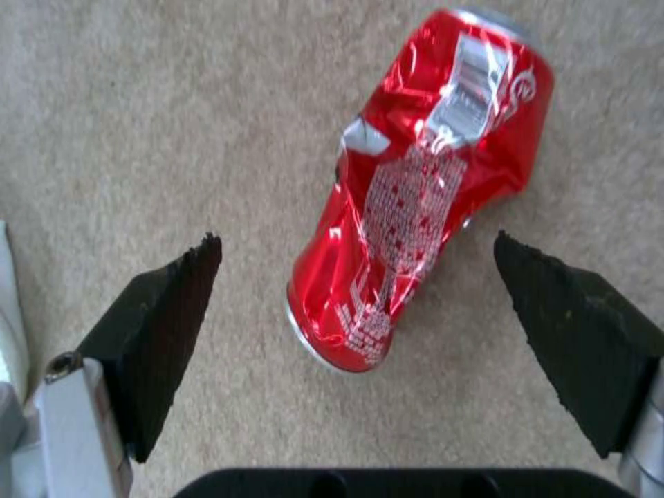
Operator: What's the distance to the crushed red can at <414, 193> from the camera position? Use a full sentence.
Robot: The crushed red can at <414, 193> lies at roughly 0.130m from the camera.
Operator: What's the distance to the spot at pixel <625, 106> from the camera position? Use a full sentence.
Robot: The spot at pixel <625, 106> lies at roughly 0.150m from the camera.
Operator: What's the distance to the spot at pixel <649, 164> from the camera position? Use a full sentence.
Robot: The spot at pixel <649, 164> lies at roughly 0.145m from the camera.
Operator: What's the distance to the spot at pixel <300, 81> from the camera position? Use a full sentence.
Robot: The spot at pixel <300, 81> lies at roughly 0.213m from the camera.
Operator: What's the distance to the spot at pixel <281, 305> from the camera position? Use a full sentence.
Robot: The spot at pixel <281, 305> lies at roughly 0.203m from the camera.
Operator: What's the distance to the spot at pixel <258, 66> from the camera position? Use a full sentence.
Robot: The spot at pixel <258, 66> lies at roughly 0.227m from the camera.
